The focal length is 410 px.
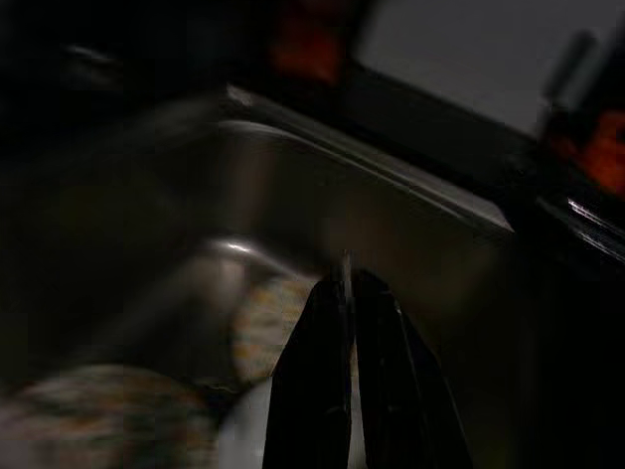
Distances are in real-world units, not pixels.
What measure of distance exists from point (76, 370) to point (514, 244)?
42.9 centimetres

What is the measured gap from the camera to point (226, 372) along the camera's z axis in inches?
16.00

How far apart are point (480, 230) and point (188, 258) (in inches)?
12.73

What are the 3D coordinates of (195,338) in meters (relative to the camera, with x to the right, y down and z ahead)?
(-0.124, 0.109, 0.425)

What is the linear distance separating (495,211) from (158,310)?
1.206 ft

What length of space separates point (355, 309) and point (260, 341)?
0.368m

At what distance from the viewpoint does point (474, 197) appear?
1.364 ft

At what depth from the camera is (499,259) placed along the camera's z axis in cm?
41.0

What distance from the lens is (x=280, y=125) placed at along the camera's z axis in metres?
0.443

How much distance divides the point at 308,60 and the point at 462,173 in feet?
0.793

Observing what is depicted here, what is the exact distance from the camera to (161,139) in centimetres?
34.5

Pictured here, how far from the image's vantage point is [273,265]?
0.513 m

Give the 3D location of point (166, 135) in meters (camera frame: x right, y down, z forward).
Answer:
(-0.127, -0.086, 0.347)

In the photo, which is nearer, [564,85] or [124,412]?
[124,412]

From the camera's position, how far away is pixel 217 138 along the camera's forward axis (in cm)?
41.4

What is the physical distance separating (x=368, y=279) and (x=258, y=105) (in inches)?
15.35

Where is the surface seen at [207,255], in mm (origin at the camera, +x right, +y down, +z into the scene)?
(-125, 25, 479)

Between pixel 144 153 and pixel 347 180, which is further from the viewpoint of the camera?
pixel 347 180

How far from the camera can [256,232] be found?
0.517 meters

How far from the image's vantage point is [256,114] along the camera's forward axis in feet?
1.434
